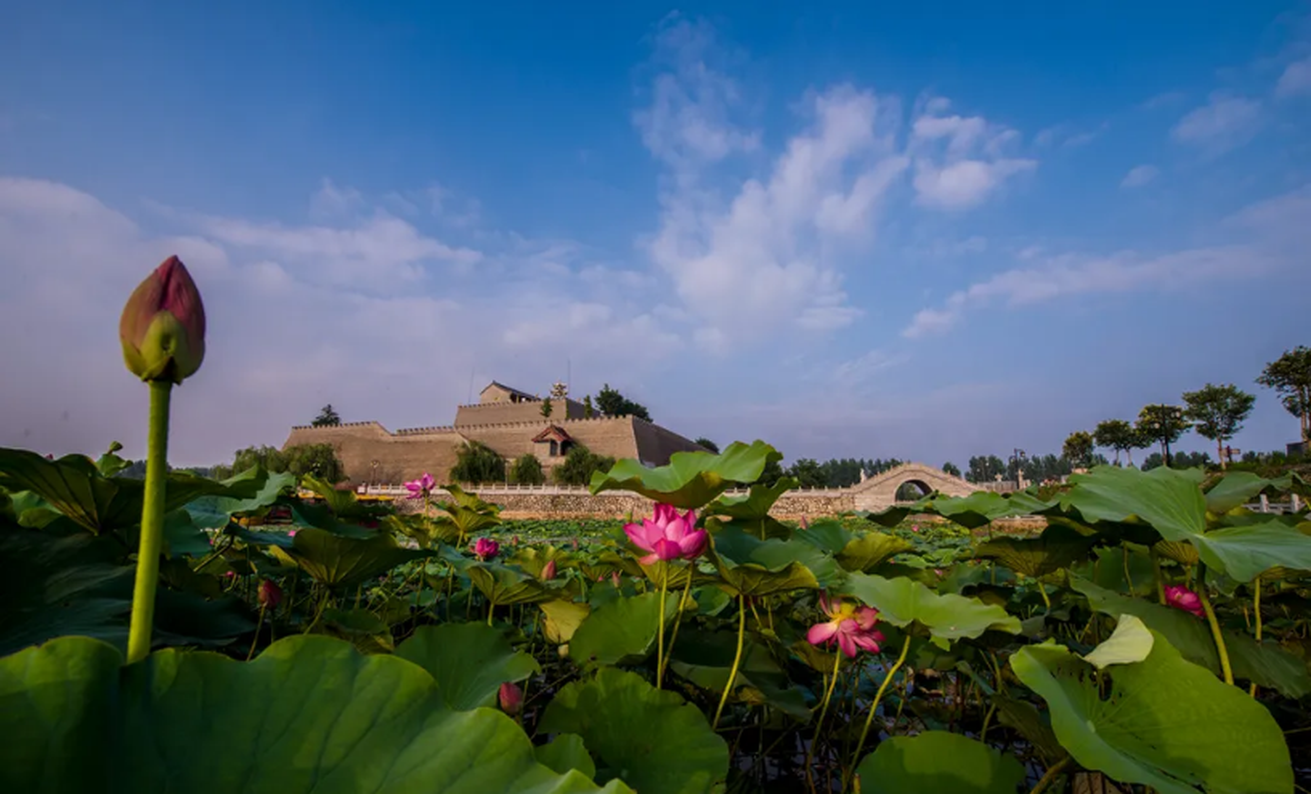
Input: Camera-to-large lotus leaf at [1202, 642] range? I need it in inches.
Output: 49.1
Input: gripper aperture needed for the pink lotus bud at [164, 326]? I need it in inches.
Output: 2.8
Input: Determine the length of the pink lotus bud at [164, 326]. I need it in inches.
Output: 4.0
